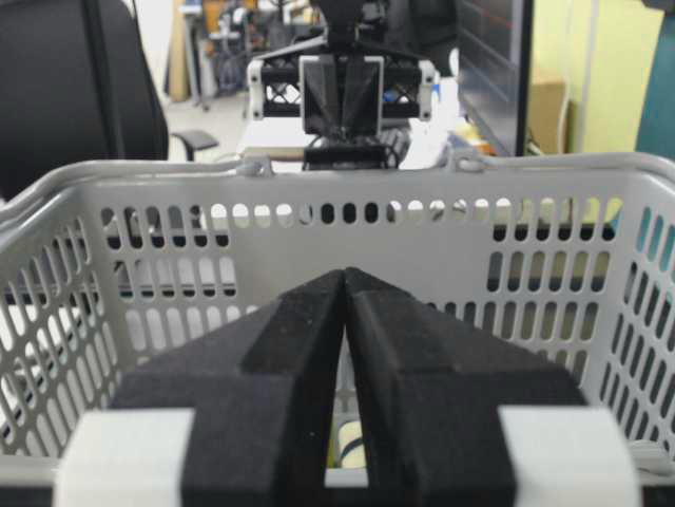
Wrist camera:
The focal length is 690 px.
pixel (x=602, y=483) depth (from camera): 7.7 centimetres
pixel (x=187, y=95) depth (from camera): 430.3 centimetres
pixel (x=409, y=354) depth (from camera): 9.7 centimetres
pixel (x=621, y=167) depth (from camera): 41.3 centimetres
pixel (x=359, y=231) depth (from camera): 43.9 centimetres
pixel (x=25, y=419) depth (from camera): 34.5 centimetres
sensor-to-pixel (x=446, y=245) distance: 43.8 centimetres
d(pixel (x=187, y=95), pixel (x=602, y=483)): 446.2 centimetres
